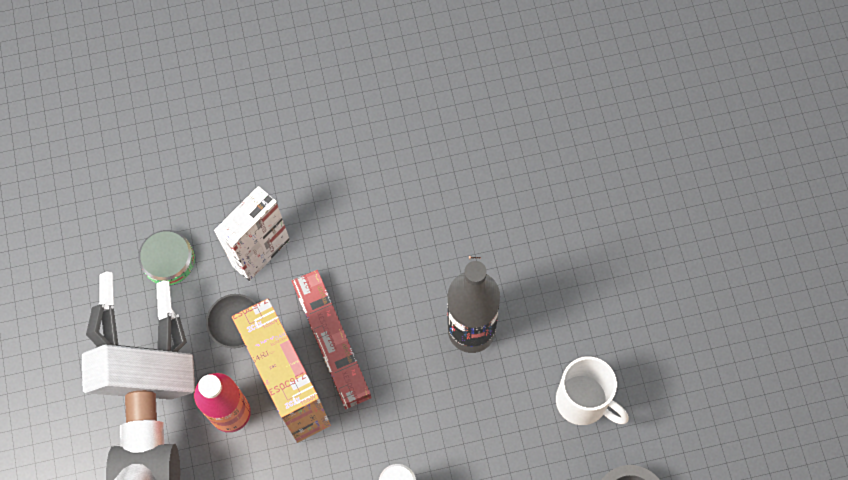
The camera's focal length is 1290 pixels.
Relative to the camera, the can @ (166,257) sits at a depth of 6.7 ft.
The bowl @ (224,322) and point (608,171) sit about 2.2 ft from each other.
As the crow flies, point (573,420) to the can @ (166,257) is 2.3 ft.
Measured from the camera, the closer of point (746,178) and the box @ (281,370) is the box @ (281,370).
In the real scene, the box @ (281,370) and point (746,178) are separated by 2.7 ft, point to point.
